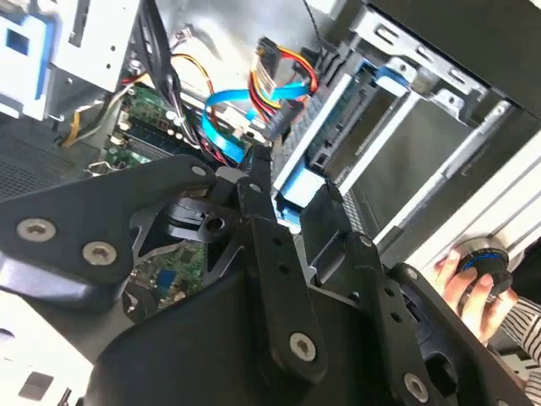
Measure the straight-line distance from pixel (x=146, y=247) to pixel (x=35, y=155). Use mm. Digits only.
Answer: 301
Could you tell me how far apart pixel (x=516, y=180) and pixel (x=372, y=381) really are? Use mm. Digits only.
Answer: 434
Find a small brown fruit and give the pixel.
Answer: not visible
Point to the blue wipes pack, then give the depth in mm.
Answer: no blue wipes pack visible
